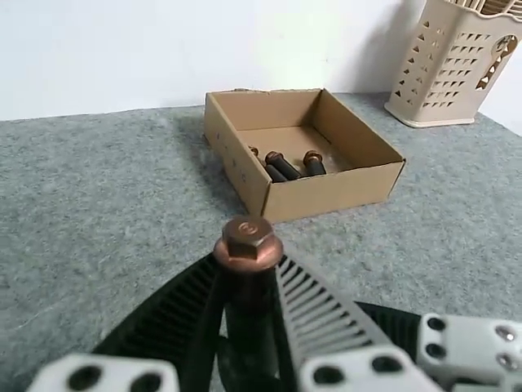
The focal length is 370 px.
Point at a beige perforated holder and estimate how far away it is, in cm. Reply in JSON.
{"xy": [457, 61], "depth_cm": 53.1}
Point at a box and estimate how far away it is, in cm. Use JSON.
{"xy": [245, 175], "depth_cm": 36.8}
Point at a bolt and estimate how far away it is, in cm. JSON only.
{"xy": [247, 241], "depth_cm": 10.8}
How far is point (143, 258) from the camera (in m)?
0.31
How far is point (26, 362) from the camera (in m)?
0.23
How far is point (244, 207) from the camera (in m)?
0.37
